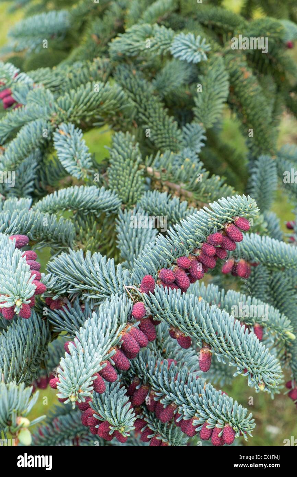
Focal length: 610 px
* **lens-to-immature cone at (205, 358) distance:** 0.36 m
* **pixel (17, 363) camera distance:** 0.37 m
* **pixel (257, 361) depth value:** 0.35 m
